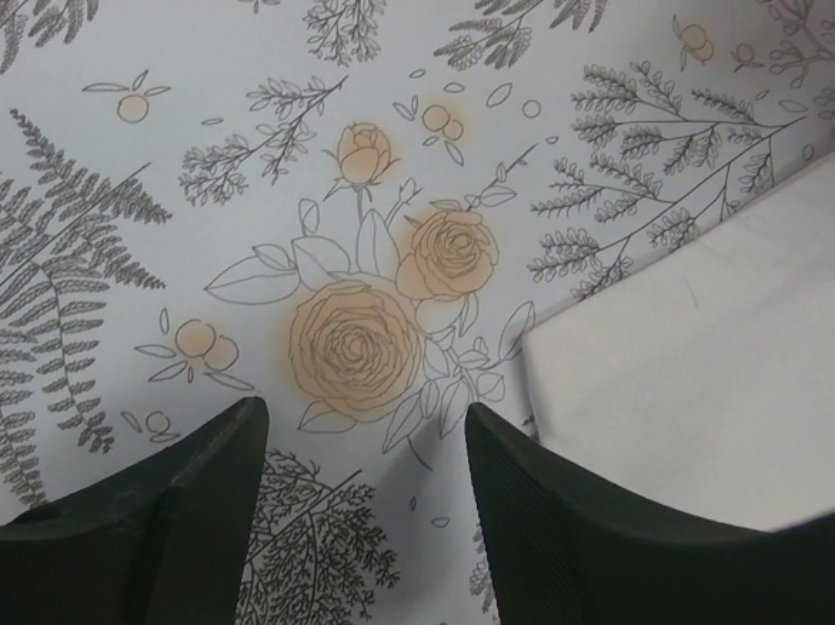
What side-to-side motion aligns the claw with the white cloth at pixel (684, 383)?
right by 103 millimeters
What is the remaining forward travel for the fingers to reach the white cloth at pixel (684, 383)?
approx. 24 millimeters
